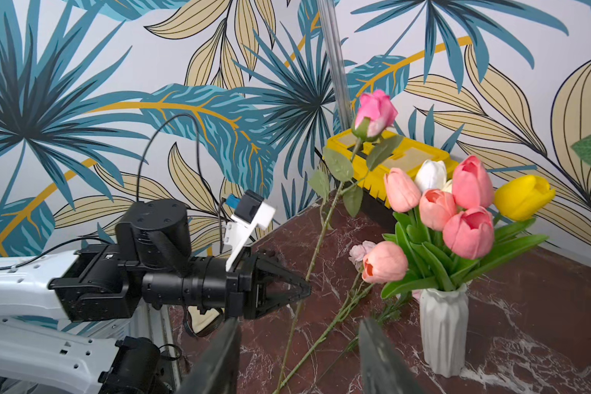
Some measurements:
the pink bloom at column 469, row 227 z distance from camera (inches) = 8.4
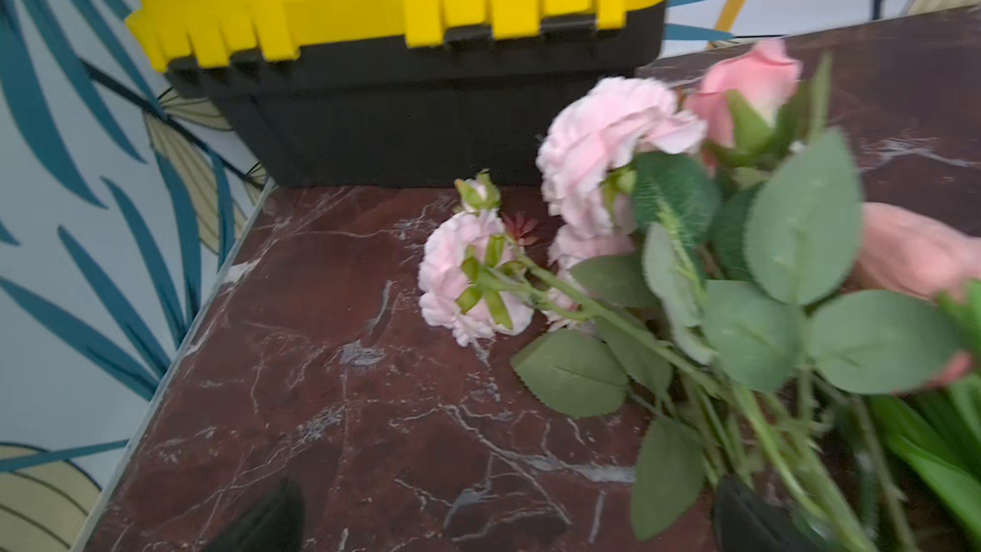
the green stem at column 909, row 546 z distance from camera (inches) = 6.1
